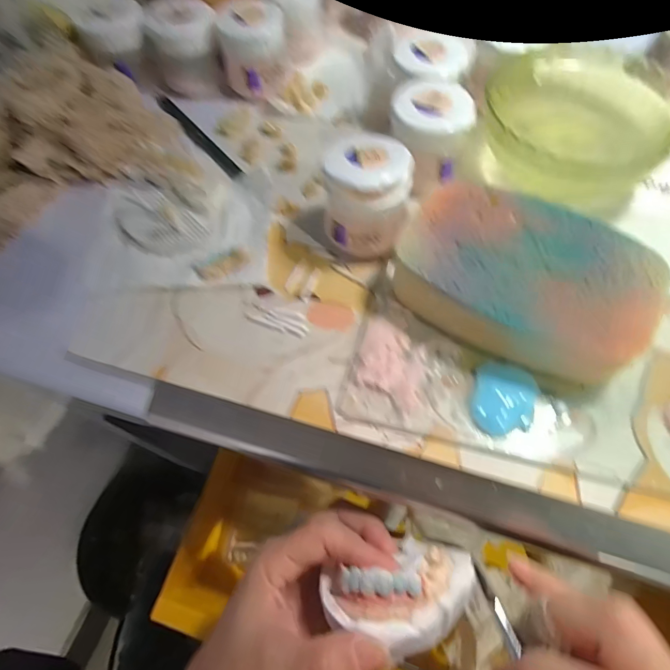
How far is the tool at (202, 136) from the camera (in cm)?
31.4
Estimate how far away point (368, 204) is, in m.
0.224
